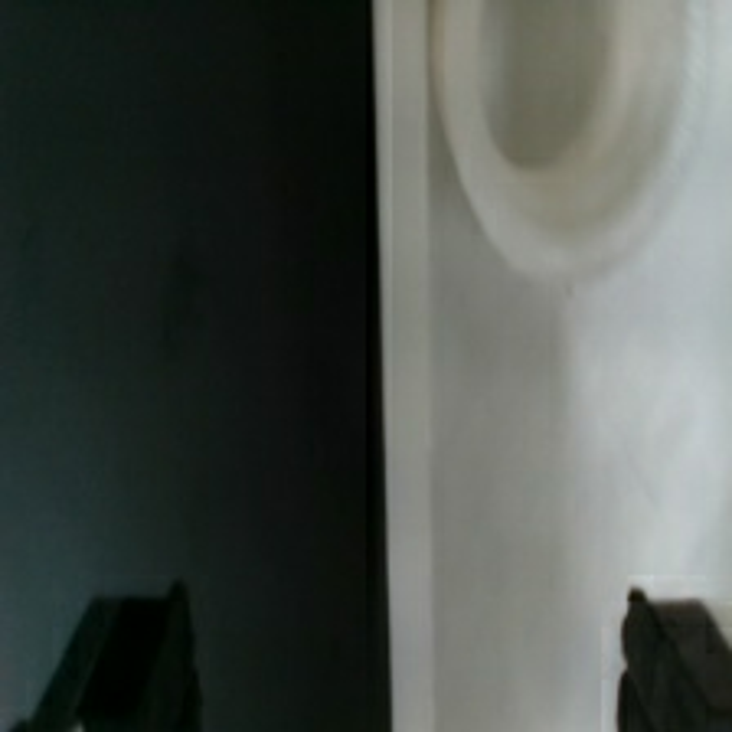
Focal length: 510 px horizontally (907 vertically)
What's the depth of the spot at (629, 161) in this frame?
[1] 93 mm
[2] 64 mm

1

How far do you reckon the spot at (534, 635) is from the spot at (1, 334)?
[1] 58 mm
[2] 118 mm

2

Checking: how far is the spot at (514, 658) from my camera right now?
[1] 113 mm
[2] 228 mm
[3] 28 mm
[4] 56 mm

1

Could you estimate how far the spot at (534, 635) is from the camera?
[1] 37 mm
[2] 65 mm
[3] 112 mm

3

